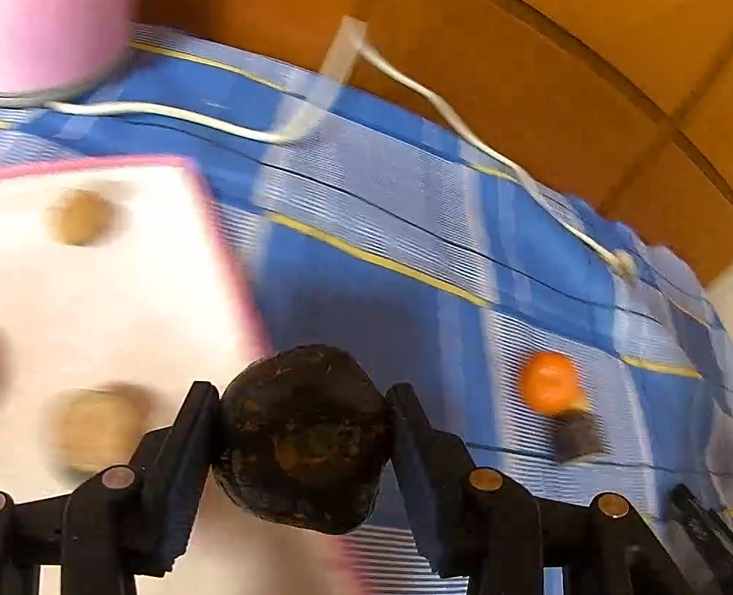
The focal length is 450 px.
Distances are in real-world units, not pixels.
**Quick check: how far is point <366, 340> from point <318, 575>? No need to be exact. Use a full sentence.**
Measured point to point, point <366, 340> and point <318, 575> are 128 millimeters apart.

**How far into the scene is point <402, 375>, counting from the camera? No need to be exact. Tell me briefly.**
Looking through the camera, point <402, 375> is about 244 millimeters away.

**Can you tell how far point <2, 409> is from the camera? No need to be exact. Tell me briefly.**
The image puts point <2, 409> at a depth of 130 millimeters.

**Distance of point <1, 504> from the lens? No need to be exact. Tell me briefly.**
Along the camera's viewing axis, point <1, 504> is 53 millimeters out.

